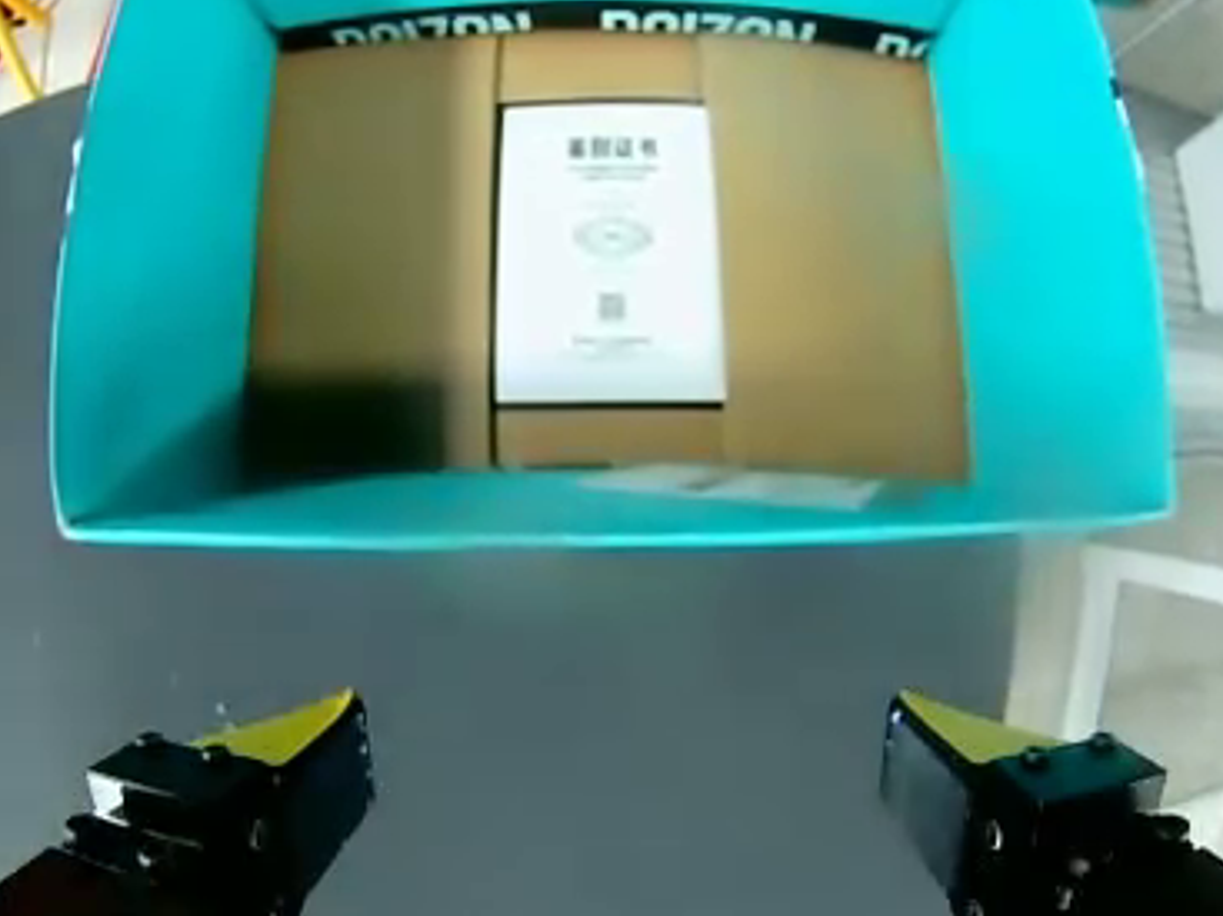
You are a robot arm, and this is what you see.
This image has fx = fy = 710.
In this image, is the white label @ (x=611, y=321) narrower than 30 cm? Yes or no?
yes

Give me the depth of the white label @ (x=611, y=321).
Around 34.7 cm.

